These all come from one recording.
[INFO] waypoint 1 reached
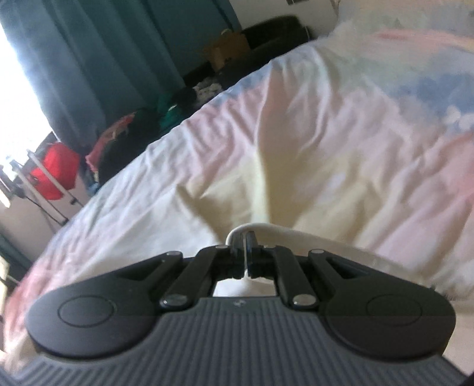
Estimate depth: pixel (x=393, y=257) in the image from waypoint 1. The depth is 159 mm.
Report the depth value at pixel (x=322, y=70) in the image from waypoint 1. Pixel (x=322, y=70) in the image from waypoint 1 sits about 435 mm away.
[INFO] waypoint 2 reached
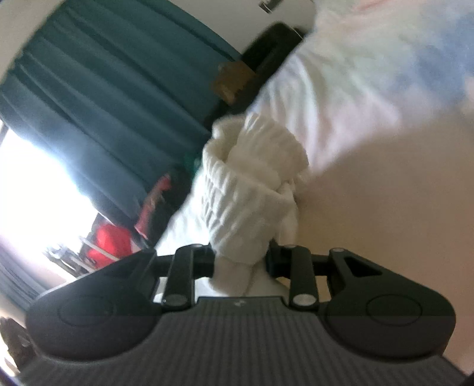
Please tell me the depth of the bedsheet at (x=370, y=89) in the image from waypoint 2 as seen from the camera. It's about 253 mm away.
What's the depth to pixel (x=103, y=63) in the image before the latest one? Roughly 1038 mm from the viewpoint.
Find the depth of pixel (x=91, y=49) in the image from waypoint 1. About 946 mm.
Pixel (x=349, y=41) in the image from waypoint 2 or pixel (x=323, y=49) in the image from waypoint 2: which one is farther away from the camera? Pixel (x=323, y=49) in the image from waypoint 2 is further.
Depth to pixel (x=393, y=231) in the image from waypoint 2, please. Maybe 146 mm.
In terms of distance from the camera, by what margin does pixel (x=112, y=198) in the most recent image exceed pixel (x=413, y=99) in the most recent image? By about 1174 mm.
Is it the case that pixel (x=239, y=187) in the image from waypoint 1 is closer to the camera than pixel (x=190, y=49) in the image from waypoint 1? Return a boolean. True
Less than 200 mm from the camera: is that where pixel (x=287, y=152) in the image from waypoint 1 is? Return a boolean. False
